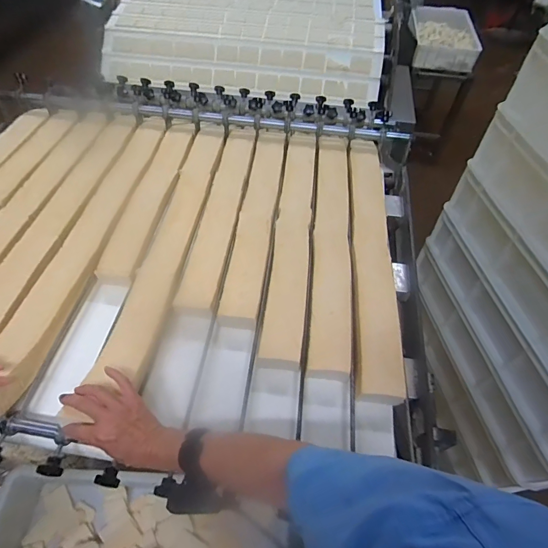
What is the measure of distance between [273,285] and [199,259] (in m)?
0.169

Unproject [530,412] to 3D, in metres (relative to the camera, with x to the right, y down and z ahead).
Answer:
(0.555, 0.300, 0.776)

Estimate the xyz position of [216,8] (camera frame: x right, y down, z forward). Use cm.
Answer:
(-25.6, -117.7, 158.7)

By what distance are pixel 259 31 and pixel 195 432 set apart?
1.533m

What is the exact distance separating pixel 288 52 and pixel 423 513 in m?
1.565

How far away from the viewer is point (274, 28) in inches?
58.66

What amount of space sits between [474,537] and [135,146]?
1045 millimetres

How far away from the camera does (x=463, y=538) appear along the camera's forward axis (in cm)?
20.8

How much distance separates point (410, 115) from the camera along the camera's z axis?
4.995ft

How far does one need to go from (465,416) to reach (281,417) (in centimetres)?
66.1

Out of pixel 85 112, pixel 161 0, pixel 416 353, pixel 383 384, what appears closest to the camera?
pixel 383 384

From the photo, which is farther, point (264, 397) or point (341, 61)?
point (341, 61)

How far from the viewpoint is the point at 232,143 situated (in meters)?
1.009

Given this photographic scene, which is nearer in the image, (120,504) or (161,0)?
(120,504)

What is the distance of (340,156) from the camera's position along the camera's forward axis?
39.35 inches

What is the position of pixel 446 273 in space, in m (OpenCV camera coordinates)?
(0.489, -0.001, 1.021)

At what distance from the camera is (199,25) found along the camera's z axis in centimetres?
149.5

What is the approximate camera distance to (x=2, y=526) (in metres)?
0.824

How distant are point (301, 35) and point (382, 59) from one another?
343 millimetres

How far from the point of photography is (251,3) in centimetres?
162.3

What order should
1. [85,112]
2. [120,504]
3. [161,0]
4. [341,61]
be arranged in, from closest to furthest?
[120,504] → [85,112] → [341,61] → [161,0]

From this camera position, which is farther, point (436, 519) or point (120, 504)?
point (120, 504)

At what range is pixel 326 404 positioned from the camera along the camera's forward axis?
0.649 meters
